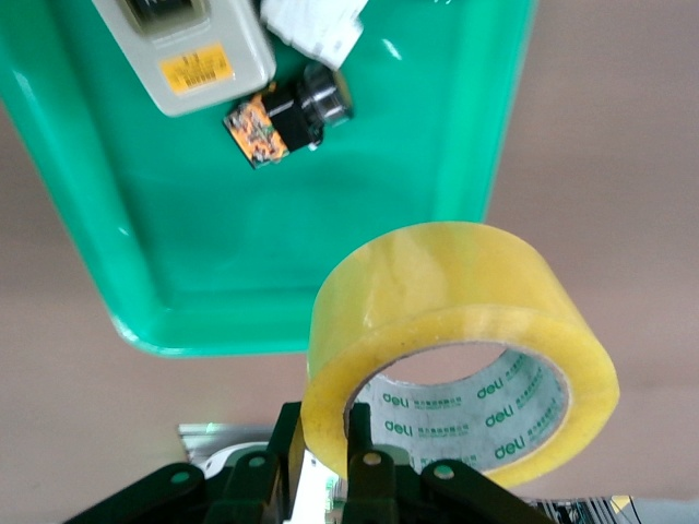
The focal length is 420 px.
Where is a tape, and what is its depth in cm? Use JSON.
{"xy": [438, 284], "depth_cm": 12.7}
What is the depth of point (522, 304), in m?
0.121
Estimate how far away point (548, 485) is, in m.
0.634
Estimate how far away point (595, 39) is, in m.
0.240
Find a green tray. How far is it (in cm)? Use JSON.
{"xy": [210, 253], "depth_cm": 31.8}
